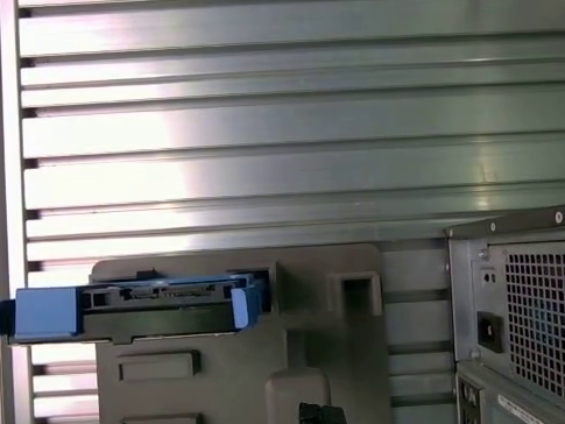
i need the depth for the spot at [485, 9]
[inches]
about 14.6 inches
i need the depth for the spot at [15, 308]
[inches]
about 7.8 inches
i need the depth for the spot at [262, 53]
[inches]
about 14.6 inches
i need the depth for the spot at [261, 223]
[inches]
about 14.0 inches
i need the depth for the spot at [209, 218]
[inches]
about 14.1 inches
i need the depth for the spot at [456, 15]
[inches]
about 14.6 inches
